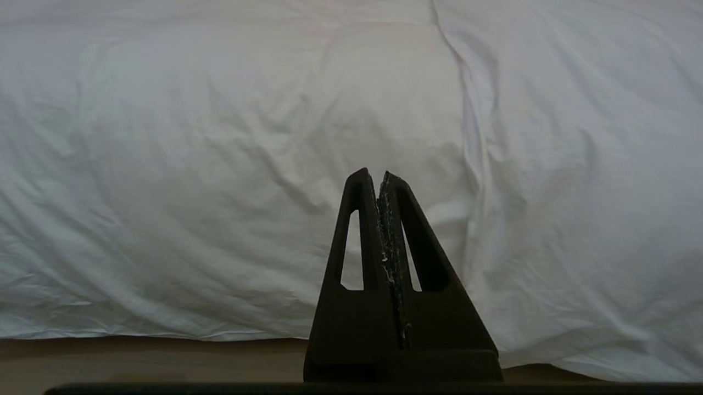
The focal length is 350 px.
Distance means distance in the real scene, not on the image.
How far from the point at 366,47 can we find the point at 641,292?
442mm

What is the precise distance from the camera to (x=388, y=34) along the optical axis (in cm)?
53.9

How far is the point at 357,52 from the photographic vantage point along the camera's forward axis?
48.6 cm

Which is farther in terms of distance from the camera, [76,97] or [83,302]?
[83,302]

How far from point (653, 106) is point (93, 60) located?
27.04 inches

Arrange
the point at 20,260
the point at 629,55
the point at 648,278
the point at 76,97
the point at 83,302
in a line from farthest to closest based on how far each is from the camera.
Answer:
the point at 83,302 → the point at 20,260 → the point at 76,97 → the point at 629,55 → the point at 648,278

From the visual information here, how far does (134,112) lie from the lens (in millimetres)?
455

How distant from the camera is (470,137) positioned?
410 millimetres

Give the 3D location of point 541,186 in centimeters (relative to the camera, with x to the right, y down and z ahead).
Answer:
(20.1, -1.2, 37.9)

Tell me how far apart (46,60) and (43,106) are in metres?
0.071

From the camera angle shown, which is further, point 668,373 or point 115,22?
point 115,22

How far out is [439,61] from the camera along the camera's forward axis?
0.467 meters

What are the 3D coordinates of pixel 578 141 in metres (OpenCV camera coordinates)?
(0.237, -0.059, 0.371)

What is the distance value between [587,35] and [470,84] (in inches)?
6.12

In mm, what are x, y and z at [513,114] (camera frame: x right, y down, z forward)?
(180, -93, 399)

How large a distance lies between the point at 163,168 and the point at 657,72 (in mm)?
591

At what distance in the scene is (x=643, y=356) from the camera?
1.314 feet

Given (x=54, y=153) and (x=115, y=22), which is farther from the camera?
(x=115, y=22)

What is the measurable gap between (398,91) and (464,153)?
4.34 inches

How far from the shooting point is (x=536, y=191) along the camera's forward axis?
0.381 metres

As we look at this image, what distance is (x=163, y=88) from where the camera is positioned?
45.8 cm

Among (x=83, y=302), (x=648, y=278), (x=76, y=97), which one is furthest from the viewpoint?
(x=83, y=302)

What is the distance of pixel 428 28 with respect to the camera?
0.559 metres
